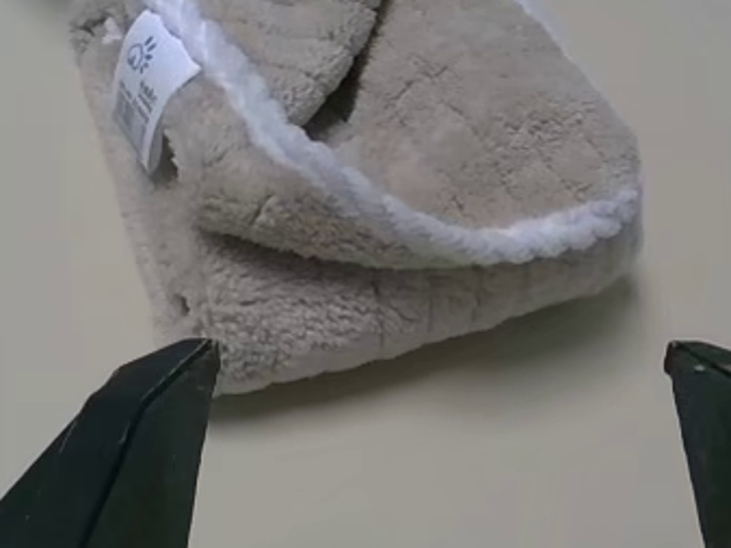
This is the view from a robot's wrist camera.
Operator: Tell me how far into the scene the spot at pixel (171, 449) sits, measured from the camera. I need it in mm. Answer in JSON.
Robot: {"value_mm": 107}
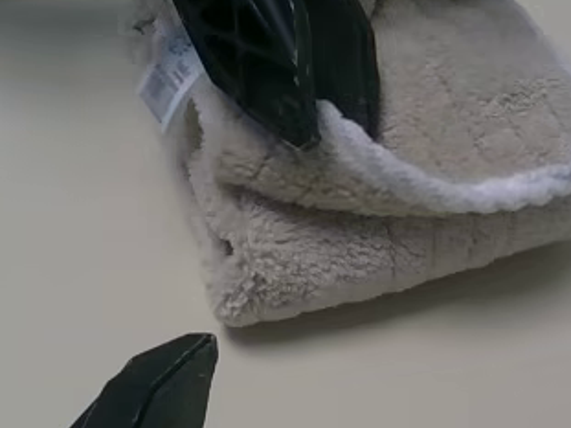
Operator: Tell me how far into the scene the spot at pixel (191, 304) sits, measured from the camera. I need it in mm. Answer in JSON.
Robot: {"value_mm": 212}
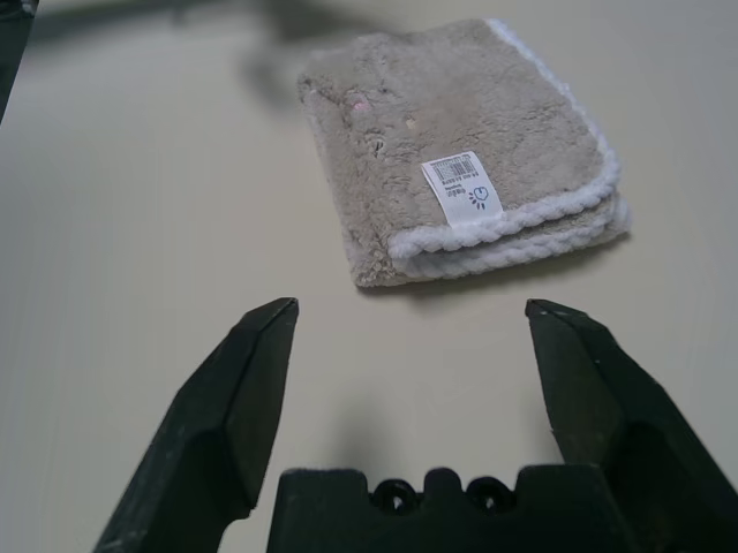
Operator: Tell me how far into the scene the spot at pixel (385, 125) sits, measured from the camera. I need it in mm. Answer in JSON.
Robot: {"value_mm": 223}
